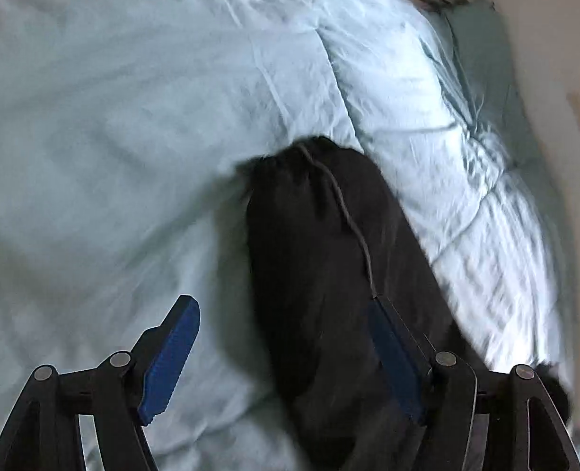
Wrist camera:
In this photo, of the spot at (437, 313) and the spot at (169, 365), the one closer to the camera is the spot at (169, 365).
Measured from the camera, the farther of the spot at (106, 242) and the spot at (187, 302) is the spot at (106, 242).
Along the camera's viewing axis, the spot at (85, 71) is 138 millimetres out.
From where the picture was taken, the spot at (312, 457) is about 166 millimetres away.
The estimated depth of the spot at (135, 243) from the camera is 145 millimetres.
The spot at (437, 313) and the spot at (312, 457) sit about 164 millimetres from each other.
